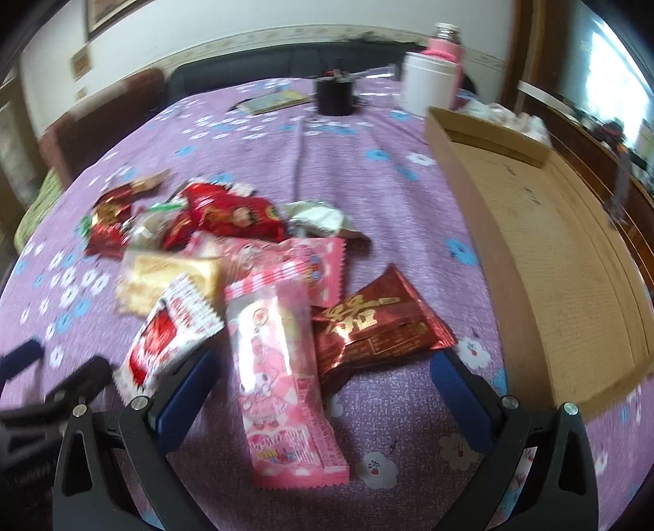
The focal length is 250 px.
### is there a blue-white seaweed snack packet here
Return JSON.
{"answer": false}

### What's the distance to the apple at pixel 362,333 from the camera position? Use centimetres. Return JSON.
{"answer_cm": null}

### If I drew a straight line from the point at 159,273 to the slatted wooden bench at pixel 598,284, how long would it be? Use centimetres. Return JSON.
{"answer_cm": null}

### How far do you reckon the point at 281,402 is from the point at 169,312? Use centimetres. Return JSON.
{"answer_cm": 5.7}

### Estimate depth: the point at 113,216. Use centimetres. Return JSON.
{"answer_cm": 14.0}

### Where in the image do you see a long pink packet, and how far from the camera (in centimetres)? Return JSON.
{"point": [282, 380], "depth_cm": 8.4}

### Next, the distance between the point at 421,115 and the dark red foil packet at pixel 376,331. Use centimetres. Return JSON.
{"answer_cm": 36.9}

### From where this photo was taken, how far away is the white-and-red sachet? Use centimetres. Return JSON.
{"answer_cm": 8.3}

